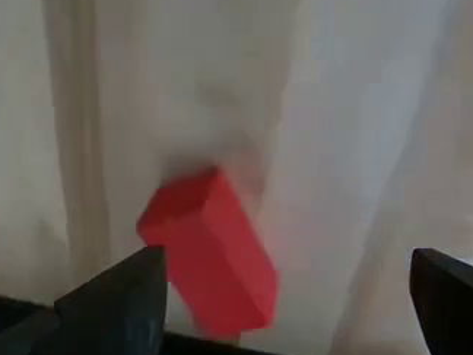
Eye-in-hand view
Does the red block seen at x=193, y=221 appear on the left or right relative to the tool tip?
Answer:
Left.
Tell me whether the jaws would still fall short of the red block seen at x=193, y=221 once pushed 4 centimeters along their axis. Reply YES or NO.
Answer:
YES.
